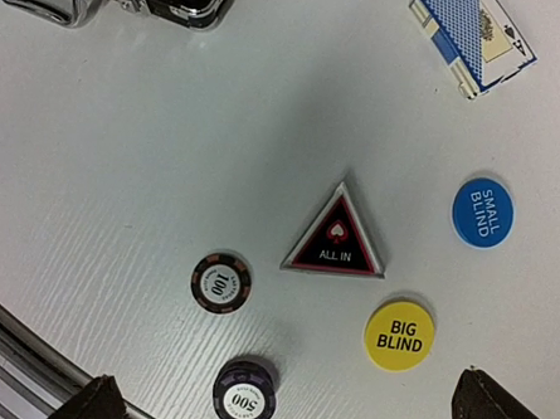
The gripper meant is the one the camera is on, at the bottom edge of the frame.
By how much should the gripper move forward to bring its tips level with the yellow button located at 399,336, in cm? 14.2 centimeters
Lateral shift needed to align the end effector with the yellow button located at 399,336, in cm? 7.8 centimeters to the right
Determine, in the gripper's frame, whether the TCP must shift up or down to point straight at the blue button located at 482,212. down
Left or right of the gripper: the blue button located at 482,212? right
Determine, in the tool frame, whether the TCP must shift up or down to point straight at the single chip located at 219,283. down
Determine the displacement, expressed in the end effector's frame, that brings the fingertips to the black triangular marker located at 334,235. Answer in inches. 1.3 inches to the right, 2.7 inches down and 7.0 inches forward
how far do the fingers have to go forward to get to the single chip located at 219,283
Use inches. 6.3 inches
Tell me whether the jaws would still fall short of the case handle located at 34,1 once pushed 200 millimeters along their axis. yep
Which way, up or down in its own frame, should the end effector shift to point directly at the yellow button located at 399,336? down
